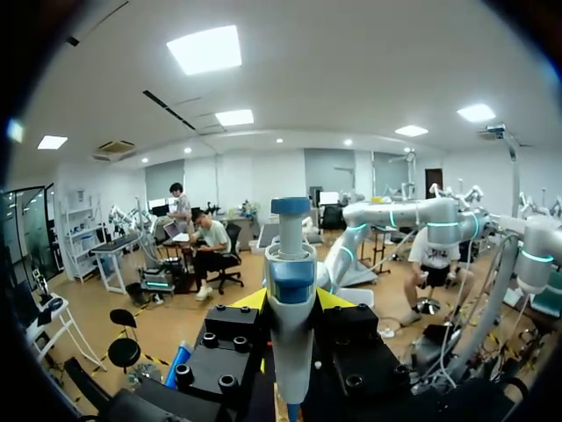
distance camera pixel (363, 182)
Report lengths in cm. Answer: The depth of pixel (363, 182) is 574.0 cm.
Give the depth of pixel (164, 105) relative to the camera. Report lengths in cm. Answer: The z-distance from the camera to pixel (164, 105) is 170.4 cm.
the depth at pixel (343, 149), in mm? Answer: The camera is separated from pixel (343, 149) by 5498 mm.
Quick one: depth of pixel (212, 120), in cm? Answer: The range from the camera to pixel (212, 120) is 275.8 cm.
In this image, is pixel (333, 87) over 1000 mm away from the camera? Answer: yes
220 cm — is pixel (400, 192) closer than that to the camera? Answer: no
